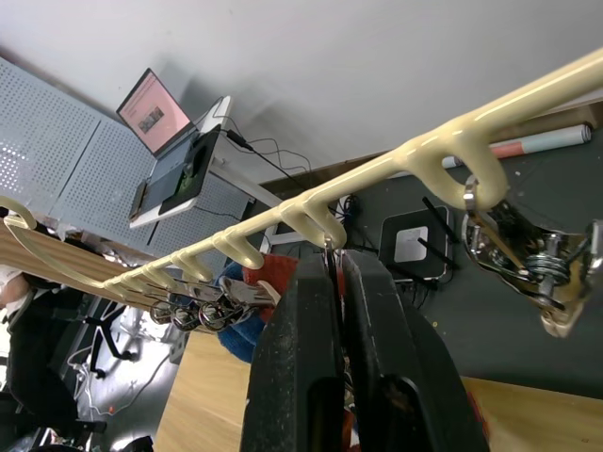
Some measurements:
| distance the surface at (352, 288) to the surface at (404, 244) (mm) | 1047 |
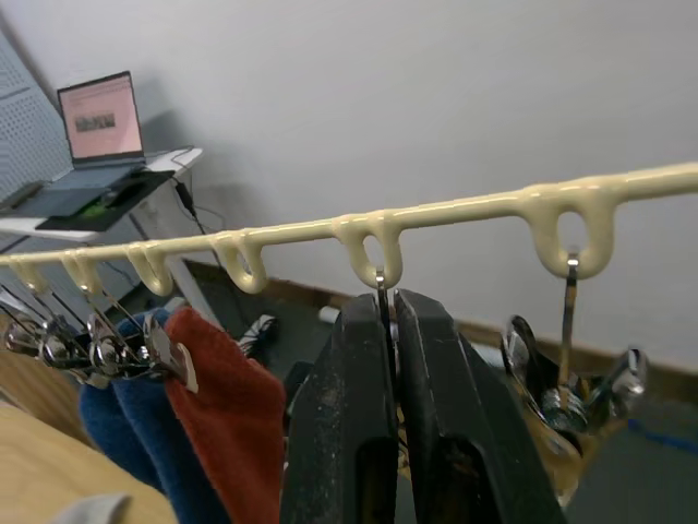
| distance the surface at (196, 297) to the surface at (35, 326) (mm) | 1054 |
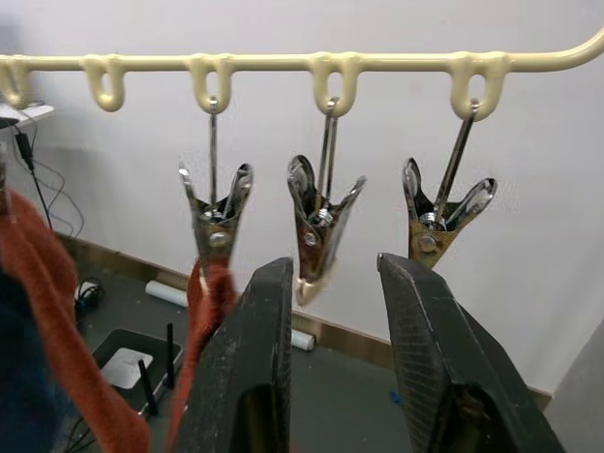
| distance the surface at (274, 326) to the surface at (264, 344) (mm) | 5 |
